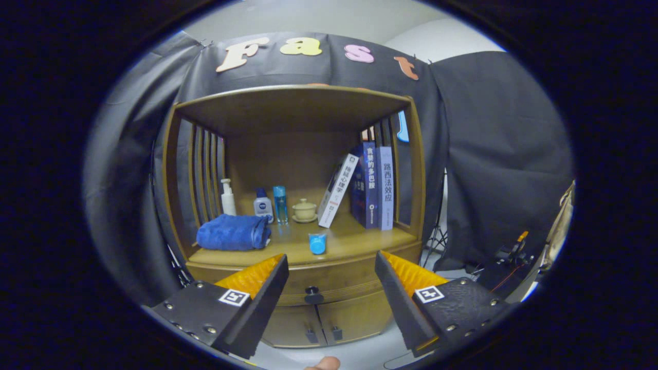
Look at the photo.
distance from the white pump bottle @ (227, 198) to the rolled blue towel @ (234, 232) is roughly 20.5 cm
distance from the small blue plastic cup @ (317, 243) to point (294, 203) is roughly 33.2 cm
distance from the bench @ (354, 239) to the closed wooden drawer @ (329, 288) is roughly 14.9 cm
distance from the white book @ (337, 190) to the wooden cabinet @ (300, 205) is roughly 14.1 cm
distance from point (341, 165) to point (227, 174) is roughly 41.7 cm
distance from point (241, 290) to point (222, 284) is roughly 1.6 cm
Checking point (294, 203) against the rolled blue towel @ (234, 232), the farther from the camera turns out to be point (294, 203).
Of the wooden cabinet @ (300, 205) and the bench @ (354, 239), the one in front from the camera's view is the bench.
